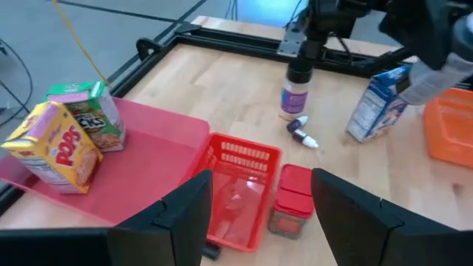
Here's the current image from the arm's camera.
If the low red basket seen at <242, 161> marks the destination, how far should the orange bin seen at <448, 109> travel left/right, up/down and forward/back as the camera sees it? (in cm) Left 40.2 centimeters, then down 9.2 centimeters, then back 7.2 centimeters.
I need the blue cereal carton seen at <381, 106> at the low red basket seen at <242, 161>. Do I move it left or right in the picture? Left.
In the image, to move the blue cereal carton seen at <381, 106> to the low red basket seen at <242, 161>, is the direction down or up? Down.
